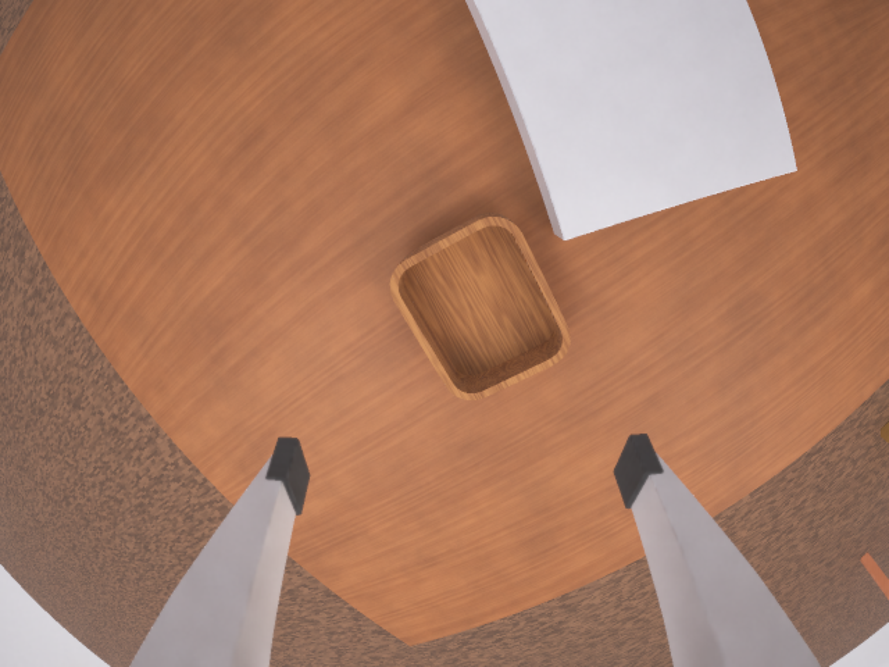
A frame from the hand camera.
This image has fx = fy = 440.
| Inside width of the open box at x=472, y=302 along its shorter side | 2.9 inches |
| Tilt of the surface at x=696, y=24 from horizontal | 0 deg |
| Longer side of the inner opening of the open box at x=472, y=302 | 3.5 inches |
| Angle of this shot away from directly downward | 20 deg |
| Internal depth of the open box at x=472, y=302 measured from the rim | 1.0 inches |
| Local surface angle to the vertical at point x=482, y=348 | 90 deg |
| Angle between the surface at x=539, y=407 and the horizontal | 0 deg |
